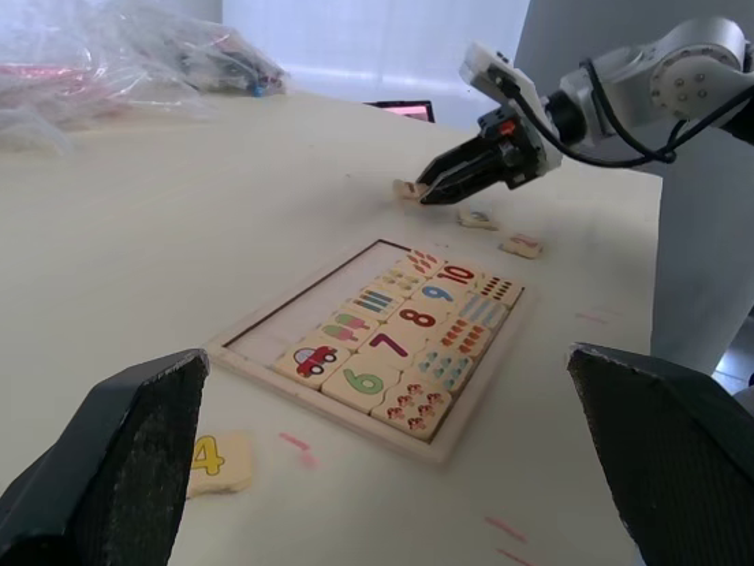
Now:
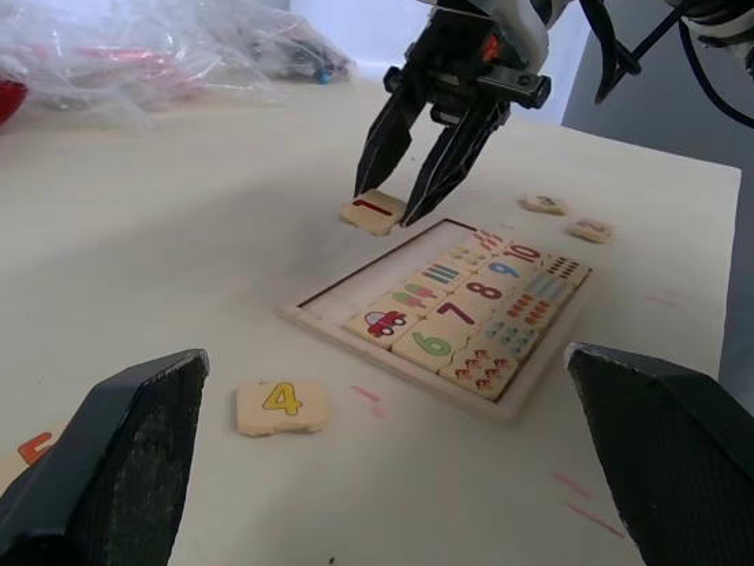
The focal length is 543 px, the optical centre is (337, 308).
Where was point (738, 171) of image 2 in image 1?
[659, 179]
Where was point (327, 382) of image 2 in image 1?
[252, 431]
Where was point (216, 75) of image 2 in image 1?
[141, 91]
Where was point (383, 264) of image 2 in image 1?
[314, 294]
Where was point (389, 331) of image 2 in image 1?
[319, 369]
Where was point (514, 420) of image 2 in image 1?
[448, 460]
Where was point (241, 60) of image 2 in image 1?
[168, 75]
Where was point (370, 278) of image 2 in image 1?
[301, 310]
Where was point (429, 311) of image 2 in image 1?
[361, 344]
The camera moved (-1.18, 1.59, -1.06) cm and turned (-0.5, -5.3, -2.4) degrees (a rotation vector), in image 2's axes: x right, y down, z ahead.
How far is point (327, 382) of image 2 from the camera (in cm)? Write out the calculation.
Same point in image 1: (252, 431)
Lens distortion: small
Without the rotation = (252, 431) rotated by (0.5, 5.3, 2.4) degrees = (298, 422)
Disparity in y = 422 - 382 = 40 px
Pixels from centre = 422 - 308 = 114 px
Depth = (focal length × move down - pixels from centre × move ahead) / disparity = (543 × 1.59 - 114 × (-1.06)) / 40 = (863.37 - (-120.84)) / 40 = 984.21 / 40 = 24.6 cm
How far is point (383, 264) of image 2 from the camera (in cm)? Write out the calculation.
Same point in image 1: (314, 294)
Lens distortion: small
Without the rotation = (314, 294) rotated by (0.5, 5.3, 2.4) degrees = (365, 289)
Disparity in y = 289 - 264 = 25 px
Pixels from centre = 289 - 308 = -19 px
Depth = (focal length × move down - pixels from centre × move ahead) / disparity = (543 × 1.59 - (-19) × (-1.06)) / 25 = (863.37 - 20.14) / 25 = 843.23 / 25 = 33.7 cm
